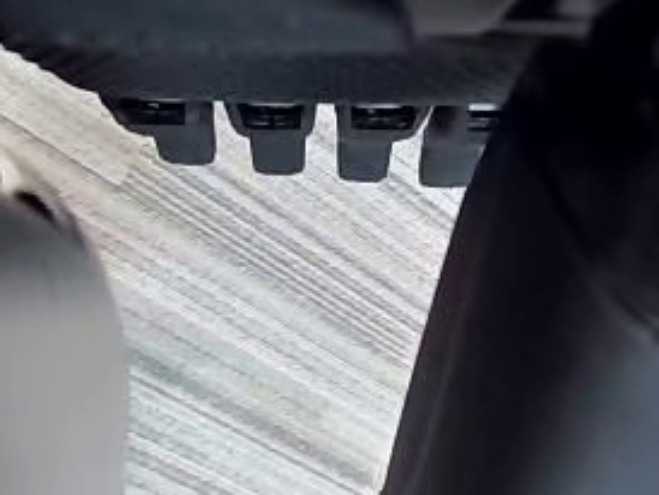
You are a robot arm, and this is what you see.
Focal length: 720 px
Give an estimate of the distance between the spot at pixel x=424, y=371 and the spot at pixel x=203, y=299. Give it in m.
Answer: 0.522
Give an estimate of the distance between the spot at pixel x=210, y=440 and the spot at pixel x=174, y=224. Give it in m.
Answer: 0.174
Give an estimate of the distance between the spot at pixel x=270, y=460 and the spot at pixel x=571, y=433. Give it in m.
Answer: 0.570
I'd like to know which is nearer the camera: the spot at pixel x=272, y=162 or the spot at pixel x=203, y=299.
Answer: spot at pixel x=272, y=162
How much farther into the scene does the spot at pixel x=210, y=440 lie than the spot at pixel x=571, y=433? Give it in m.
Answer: 0.521
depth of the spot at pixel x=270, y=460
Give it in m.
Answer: 0.588
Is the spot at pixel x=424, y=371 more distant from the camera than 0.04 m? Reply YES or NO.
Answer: YES
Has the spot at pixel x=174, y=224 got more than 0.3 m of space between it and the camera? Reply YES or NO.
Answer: YES
